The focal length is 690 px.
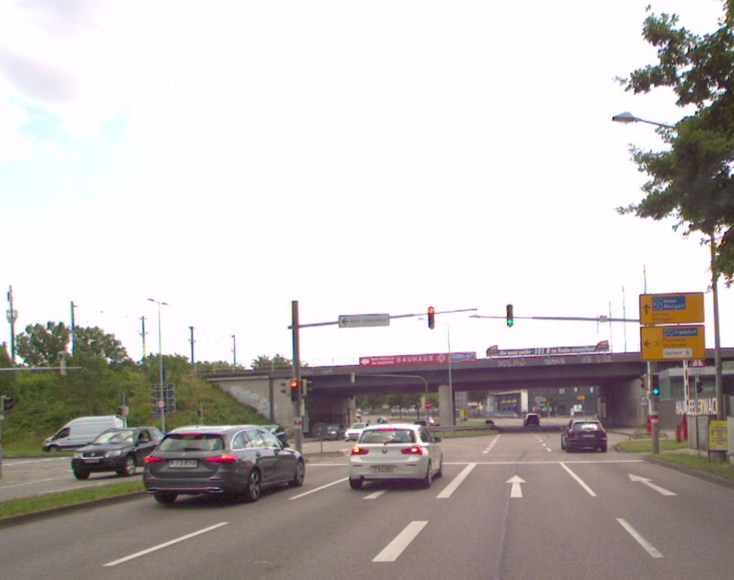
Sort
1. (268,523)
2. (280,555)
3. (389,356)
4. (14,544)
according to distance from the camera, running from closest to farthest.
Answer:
1. (280,555)
2. (14,544)
3. (268,523)
4. (389,356)

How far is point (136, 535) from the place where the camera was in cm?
968

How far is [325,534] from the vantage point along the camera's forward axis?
918 centimetres

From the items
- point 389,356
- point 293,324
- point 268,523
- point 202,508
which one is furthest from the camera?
point 389,356

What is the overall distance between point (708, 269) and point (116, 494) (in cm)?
1424

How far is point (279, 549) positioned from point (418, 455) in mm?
6707

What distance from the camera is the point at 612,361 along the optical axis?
2455 inches

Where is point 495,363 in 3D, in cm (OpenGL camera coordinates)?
(1269, -687, -6598)

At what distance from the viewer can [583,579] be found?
5.81 meters

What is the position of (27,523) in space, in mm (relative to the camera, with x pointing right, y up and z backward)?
(-5014, -3560, -11293)

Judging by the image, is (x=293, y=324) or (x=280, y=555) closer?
(x=280, y=555)

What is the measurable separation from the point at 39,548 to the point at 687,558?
7.78 meters

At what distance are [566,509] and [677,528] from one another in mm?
2322

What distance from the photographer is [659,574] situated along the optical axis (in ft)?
18.9

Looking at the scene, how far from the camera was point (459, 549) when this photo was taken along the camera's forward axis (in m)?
7.51

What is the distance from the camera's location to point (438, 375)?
6989cm

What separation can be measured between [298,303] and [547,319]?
32.0 feet

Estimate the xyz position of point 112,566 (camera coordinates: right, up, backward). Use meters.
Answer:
(-2.63, -2.91, -7.61)

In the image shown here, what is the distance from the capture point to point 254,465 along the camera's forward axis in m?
13.3

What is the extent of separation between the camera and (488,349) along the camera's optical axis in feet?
217

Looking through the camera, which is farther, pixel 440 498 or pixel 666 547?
pixel 440 498

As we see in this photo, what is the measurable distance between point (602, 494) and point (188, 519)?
738cm

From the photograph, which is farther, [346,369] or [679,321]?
[346,369]
